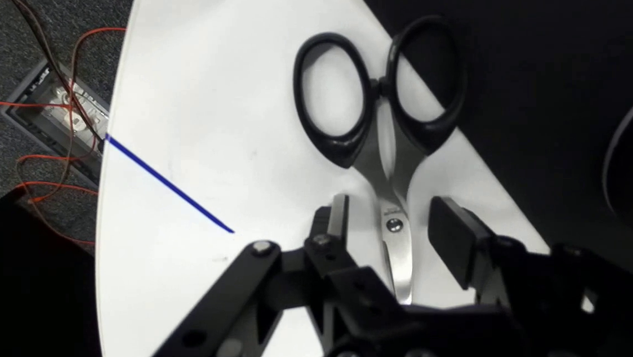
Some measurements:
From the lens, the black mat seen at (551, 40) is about 13.1 cm away.
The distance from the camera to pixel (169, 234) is 17.2 cm.
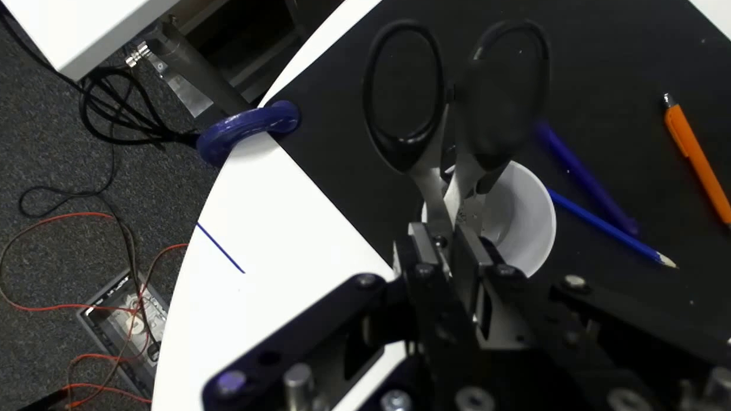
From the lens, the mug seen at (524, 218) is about 29.8 cm away.
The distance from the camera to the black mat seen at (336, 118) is 37.6 cm.
